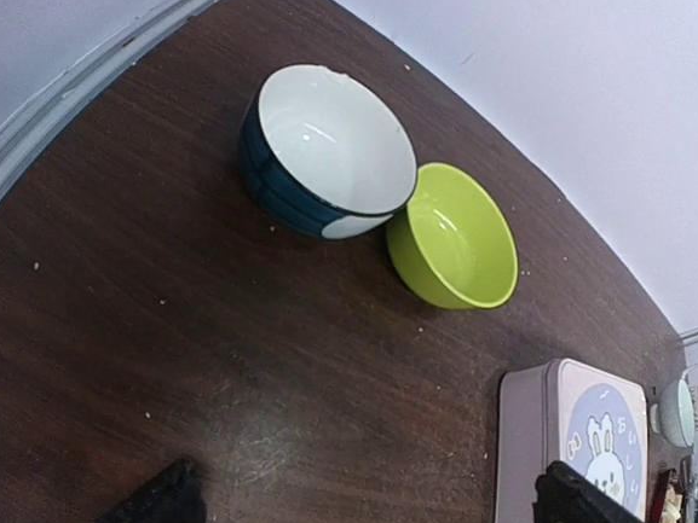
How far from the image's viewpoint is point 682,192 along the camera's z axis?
50.7cm

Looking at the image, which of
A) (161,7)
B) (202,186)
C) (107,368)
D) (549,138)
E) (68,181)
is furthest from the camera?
(549,138)

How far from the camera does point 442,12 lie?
43.3 cm

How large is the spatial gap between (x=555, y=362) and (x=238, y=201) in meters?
0.258

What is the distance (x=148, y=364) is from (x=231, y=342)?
48 millimetres

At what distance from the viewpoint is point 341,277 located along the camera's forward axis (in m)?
0.271

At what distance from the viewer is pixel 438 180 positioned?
0.997 feet

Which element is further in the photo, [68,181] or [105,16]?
[105,16]

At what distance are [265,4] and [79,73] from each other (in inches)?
7.99

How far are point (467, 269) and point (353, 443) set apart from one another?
0.556 feet

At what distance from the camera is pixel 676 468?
0.505 metres

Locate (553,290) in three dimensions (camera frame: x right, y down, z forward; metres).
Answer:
(0.234, 0.032, 0.425)

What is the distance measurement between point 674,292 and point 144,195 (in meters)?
0.949

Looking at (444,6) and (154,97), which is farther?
(444,6)

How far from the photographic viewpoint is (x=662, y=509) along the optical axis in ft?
1.267

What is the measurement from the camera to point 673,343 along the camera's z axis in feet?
2.235

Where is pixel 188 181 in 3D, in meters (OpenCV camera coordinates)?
(-0.099, -0.050, 0.235)

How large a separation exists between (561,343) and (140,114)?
443 millimetres

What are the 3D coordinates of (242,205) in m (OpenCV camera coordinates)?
(-0.067, -0.035, 0.251)

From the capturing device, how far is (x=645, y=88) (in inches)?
16.31

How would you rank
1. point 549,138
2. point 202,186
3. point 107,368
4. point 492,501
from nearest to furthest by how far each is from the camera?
1. point 107,368
2. point 202,186
3. point 492,501
4. point 549,138

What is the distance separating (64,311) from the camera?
17.0cm

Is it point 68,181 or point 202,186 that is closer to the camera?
point 68,181
